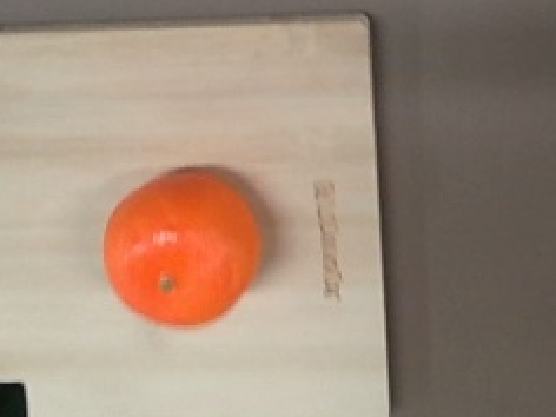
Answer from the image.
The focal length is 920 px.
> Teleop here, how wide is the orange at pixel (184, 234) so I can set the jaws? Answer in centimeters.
7.6
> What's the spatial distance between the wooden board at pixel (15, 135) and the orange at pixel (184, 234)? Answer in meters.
0.115
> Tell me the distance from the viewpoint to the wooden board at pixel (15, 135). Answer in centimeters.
47.1
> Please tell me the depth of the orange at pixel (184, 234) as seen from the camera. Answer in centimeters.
42.6
